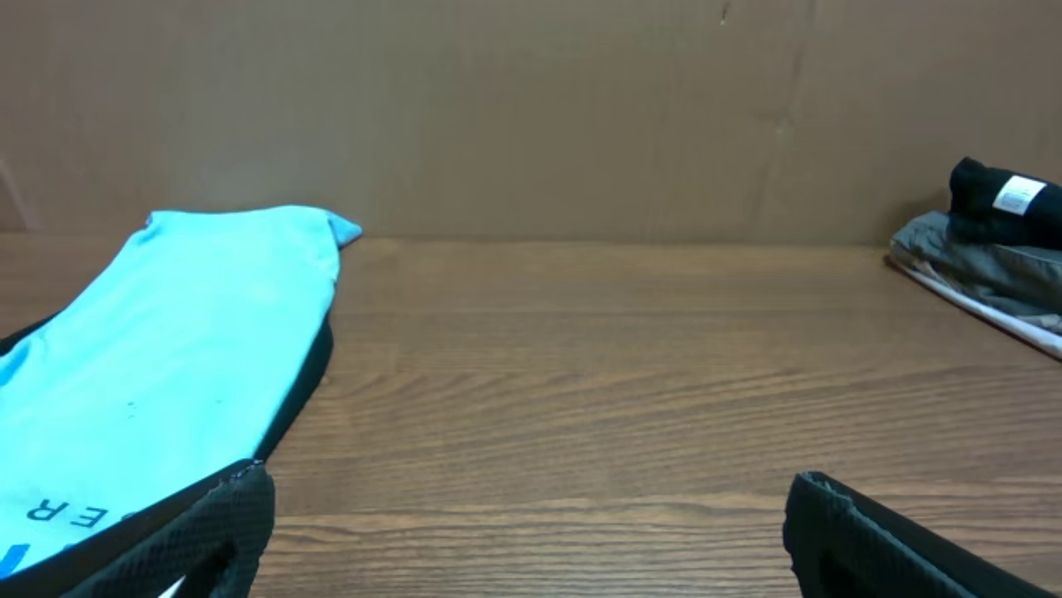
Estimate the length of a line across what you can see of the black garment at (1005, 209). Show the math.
Physical size ~ 7.0 cm
Edge pixels: (1003, 242), (1009, 171)
Size in pixels = sqrt((1009 - 1003)**2 + (242 - 171)**2) = 71 px
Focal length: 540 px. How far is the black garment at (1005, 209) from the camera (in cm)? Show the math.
Depth = focal length * physical size / size in pixels = 540 * 7.0 / 71 = 53.2 cm
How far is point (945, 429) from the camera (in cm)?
38.5
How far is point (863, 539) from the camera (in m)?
0.074
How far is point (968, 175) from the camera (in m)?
0.571
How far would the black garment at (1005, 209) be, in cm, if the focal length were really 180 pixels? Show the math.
Depth = focal length * physical size / size in pixels = 180 * 7.0 / 71 = 17.7 cm
